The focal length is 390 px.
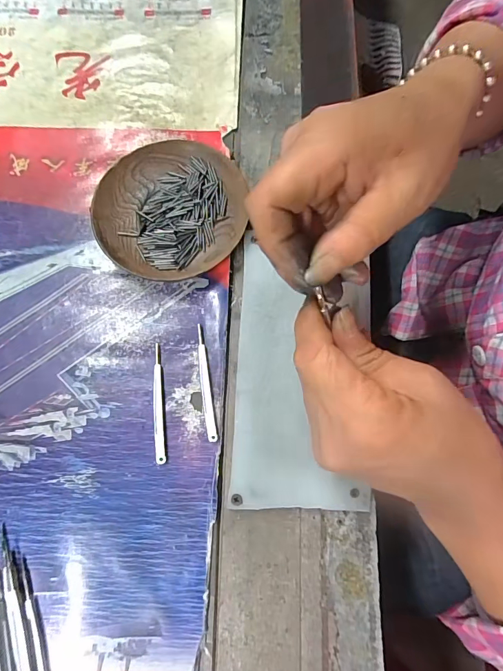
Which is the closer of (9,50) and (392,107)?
(392,107)

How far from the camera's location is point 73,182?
31.8 cm

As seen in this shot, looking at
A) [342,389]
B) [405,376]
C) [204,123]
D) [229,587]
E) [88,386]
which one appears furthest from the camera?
[204,123]

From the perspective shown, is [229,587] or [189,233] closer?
[229,587]

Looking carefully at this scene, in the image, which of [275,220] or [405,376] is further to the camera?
[405,376]

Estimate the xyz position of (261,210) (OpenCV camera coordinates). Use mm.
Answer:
(3, -53, 171)

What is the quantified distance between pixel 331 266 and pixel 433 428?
8.5 cm

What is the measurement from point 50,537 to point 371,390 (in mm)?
230

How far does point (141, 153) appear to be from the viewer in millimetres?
314

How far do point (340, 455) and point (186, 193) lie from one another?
0.234 m

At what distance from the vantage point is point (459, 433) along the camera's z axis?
17.8 centimetres

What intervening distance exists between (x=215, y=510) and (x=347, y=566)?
0.307ft

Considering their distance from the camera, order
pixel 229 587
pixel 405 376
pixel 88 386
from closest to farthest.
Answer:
pixel 405 376 → pixel 229 587 → pixel 88 386

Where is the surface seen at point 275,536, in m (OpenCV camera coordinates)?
(0.014, 0.135, 0.255)

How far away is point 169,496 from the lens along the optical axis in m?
0.258

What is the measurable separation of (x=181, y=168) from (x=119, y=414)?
20.0 centimetres

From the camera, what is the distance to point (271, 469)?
0.260m

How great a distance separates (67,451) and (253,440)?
132mm

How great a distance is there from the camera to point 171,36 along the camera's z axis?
361 millimetres

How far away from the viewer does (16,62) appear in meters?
0.346

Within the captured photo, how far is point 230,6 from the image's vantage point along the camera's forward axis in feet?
1.224

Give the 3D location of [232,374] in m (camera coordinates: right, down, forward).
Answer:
(-0.016, 0.030, 0.284)

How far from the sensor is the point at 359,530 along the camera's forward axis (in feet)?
0.852
